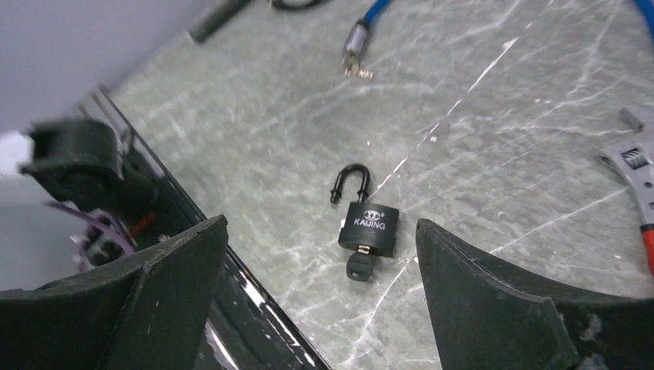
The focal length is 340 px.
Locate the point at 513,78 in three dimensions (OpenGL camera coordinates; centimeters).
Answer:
(21.4, 12.5, -39.4)

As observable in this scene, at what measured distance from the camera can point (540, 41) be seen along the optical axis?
1.330 feet

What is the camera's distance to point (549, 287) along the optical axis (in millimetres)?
73

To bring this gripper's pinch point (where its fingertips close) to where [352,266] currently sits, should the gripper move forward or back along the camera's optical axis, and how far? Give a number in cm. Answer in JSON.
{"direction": "forward", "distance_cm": 18.2}

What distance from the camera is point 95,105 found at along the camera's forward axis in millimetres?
591

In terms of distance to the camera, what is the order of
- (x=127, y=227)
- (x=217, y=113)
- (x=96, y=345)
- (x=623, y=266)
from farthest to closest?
(x=217, y=113), (x=127, y=227), (x=623, y=266), (x=96, y=345)

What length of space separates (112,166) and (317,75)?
283 mm

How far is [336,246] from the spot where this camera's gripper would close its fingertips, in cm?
22.2

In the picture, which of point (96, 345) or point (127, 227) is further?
point (127, 227)

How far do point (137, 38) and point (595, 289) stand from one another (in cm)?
75.2

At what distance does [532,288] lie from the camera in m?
0.072

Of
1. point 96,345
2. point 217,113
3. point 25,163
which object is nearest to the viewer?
point 96,345

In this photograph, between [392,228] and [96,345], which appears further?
[392,228]

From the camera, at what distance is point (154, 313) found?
0.091 m

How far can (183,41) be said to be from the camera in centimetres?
60.6

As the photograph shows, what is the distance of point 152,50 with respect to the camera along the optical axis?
2.056 ft

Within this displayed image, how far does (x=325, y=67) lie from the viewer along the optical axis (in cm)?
48.2

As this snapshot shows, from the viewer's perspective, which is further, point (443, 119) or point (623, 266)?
point (443, 119)

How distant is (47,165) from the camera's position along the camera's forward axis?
1.051 ft

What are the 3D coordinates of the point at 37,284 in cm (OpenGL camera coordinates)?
(-40.5, -13.8, -45.4)

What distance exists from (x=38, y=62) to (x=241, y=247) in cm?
46.9

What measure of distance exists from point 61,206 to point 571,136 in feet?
1.863

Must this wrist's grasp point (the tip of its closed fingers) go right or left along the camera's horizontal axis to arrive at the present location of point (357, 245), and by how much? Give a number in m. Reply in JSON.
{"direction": "right", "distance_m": 0.030}

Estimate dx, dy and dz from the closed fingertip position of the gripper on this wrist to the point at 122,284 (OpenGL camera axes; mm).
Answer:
(-43, -5, 72)

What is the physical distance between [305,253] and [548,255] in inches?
9.45

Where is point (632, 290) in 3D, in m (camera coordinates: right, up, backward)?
(0.253, -0.091, -0.280)

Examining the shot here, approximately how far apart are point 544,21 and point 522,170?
21.4 cm
